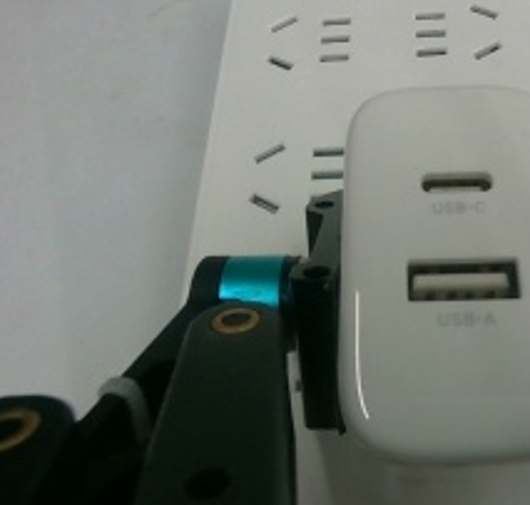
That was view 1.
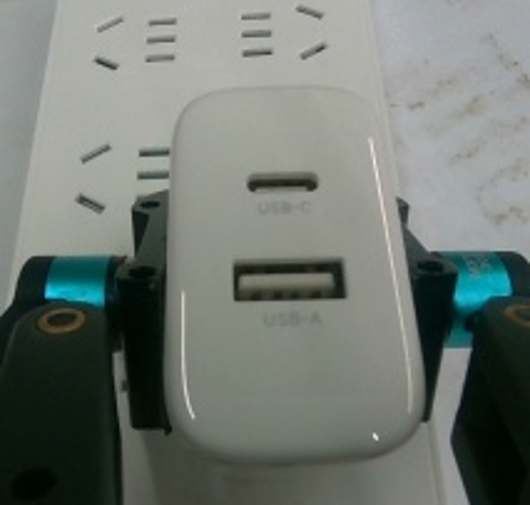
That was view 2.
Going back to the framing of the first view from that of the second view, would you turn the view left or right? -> left
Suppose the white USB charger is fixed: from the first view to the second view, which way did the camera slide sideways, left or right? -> right
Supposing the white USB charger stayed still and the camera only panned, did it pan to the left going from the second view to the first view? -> yes
